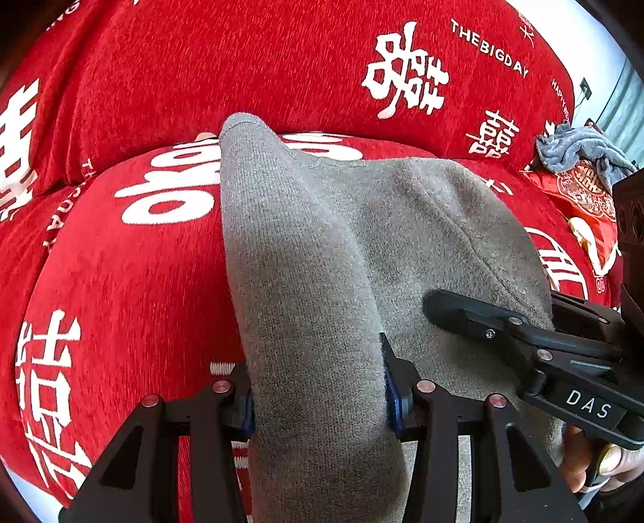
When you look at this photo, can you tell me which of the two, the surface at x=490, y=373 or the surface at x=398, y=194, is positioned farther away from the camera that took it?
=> The surface at x=398, y=194.
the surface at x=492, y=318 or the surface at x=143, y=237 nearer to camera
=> The surface at x=492, y=318.
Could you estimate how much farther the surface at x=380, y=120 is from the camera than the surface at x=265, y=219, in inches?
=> 10.8in.
